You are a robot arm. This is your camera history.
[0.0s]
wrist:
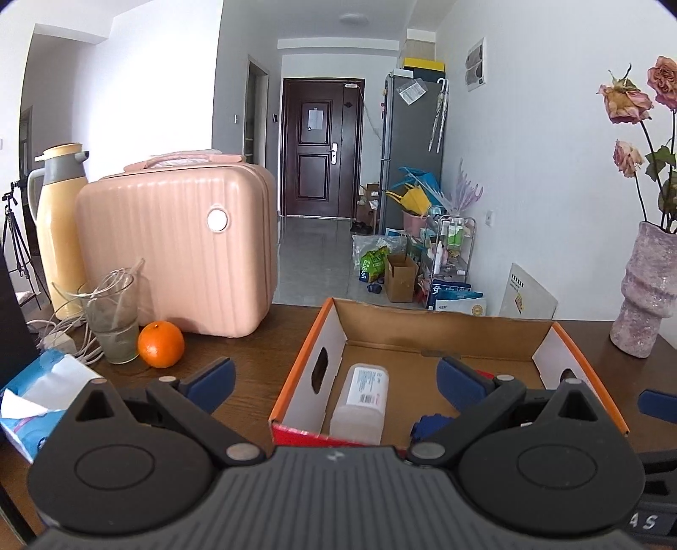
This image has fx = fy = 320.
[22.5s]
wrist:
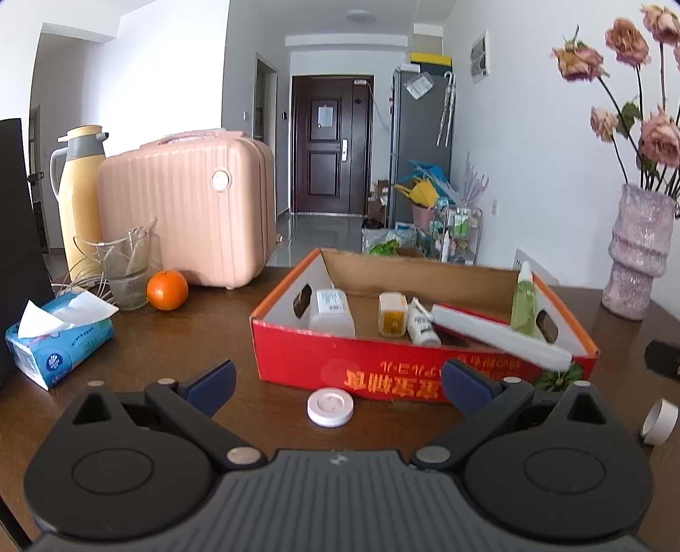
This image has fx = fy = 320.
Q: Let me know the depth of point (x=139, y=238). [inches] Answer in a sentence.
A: The distance between the lens and point (x=139, y=238) is 16.6in.
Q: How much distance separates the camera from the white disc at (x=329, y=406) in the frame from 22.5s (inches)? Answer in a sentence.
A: The white disc at (x=329, y=406) in the frame from 22.5s is at a depth of 10.4in.
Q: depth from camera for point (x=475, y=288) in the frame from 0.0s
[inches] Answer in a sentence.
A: Point (x=475, y=288) in the frame from 0.0s sits 71.5in from the camera.
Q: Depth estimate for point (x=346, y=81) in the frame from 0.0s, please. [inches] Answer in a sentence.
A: The distance from the camera to point (x=346, y=81) in the frame from 0.0s comes out to 152.8in.
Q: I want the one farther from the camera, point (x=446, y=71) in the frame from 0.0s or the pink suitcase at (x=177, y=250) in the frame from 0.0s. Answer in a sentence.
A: Depth comparison of point (x=446, y=71) in the frame from 0.0s and the pink suitcase at (x=177, y=250) in the frame from 0.0s: the farther is point (x=446, y=71) in the frame from 0.0s.
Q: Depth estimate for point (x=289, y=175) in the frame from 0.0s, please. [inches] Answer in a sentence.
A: The distance from the camera to point (x=289, y=175) in the frame from 0.0s comes out to 177.4in.
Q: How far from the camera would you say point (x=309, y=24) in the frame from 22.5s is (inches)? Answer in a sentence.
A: From the look of it, point (x=309, y=24) in the frame from 22.5s is 124.5in from the camera.
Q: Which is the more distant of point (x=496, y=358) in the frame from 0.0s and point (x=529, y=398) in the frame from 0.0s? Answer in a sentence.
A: Of the two, point (x=496, y=358) in the frame from 0.0s and point (x=529, y=398) in the frame from 0.0s, the farther is point (x=496, y=358) in the frame from 0.0s.
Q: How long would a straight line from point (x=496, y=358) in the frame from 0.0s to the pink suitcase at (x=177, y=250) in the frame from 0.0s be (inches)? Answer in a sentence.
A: The distance of point (x=496, y=358) in the frame from 0.0s from the pink suitcase at (x=177, y=250) in the frame from 0.0s is about 18.0in.
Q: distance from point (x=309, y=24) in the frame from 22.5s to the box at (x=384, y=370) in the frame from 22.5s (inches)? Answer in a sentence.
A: The straight-line distance between point (x=309, y=24) in the frame from 22.5s and the box at (x=384, y=370) in the frame from 22.5s is 172.9in.
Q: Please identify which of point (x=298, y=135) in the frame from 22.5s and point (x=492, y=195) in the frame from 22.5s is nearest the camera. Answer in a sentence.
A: Of point (x=492, y=195) in the frame from 22.5s and point (x=298, y=135) in the frame from 22.5s, the one nearer the lens is point (x=492, y=195) in the frame from 22.5s.
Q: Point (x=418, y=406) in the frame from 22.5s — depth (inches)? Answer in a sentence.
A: The depth at point (x=418, y=406) in the frame from 22.5s is 10.8in.
